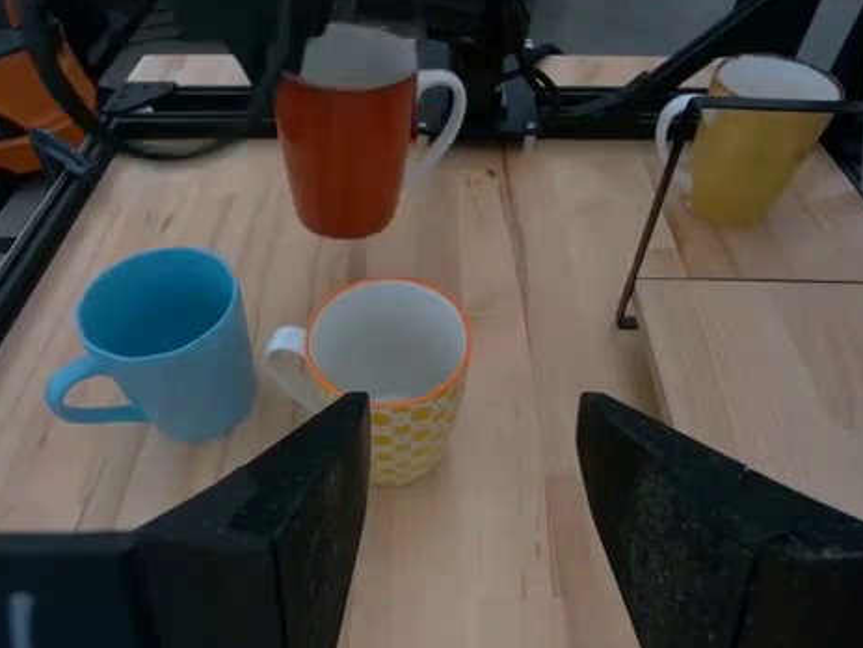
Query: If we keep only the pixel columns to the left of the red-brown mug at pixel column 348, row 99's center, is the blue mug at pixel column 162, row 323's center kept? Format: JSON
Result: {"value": "yes"}
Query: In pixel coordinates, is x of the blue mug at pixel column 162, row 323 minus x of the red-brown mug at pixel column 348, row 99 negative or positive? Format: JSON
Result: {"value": "negative"}
